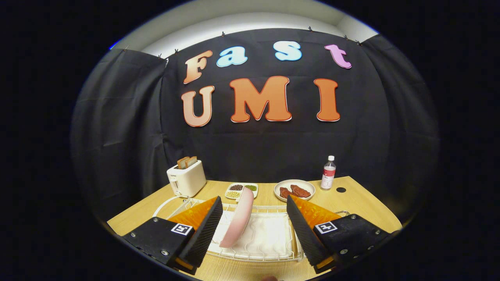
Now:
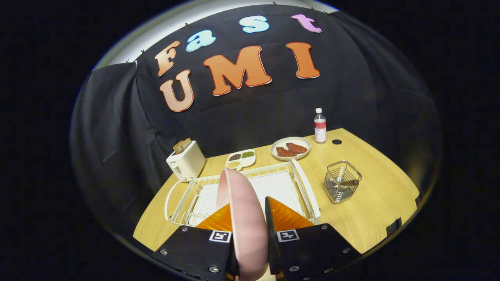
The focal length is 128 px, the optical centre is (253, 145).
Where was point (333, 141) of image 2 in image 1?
[337, 189]
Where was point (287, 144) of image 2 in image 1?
[292, 186]
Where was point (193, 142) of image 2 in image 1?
[199, 162]
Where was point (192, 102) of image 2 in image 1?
[208, 121]
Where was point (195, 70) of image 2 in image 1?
[220, 89]
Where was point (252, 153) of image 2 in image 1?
[255, 188]
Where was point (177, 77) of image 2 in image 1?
[201, 91]
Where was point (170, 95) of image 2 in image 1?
[189, 107]
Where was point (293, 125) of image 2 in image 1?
[301, 168]
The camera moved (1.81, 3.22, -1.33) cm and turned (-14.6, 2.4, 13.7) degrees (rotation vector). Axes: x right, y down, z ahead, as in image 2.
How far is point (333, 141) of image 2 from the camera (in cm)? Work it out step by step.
In image 1: (337, 189)
Lens distortion: too large to triangulate
Depth ≈ 57.6 cm
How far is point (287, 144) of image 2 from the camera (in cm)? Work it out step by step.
In image 1: (292, 186)
Lens distortion: too large to triangulate
Depth ≈ 64.4 cm
